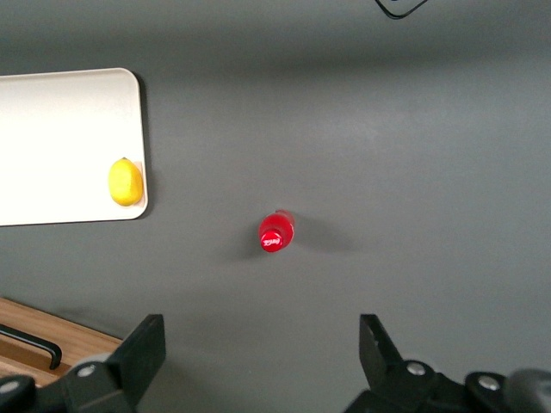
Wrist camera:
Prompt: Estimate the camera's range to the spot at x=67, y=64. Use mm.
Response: About 594 mm.

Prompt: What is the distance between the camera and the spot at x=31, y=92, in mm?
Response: Around 598 mm.

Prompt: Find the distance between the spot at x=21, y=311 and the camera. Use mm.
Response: I'd say 615 mm.

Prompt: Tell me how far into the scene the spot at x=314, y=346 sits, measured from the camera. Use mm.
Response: Approximately 618 mm.

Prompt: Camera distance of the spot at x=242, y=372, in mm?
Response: I'd estimate 627 mm.

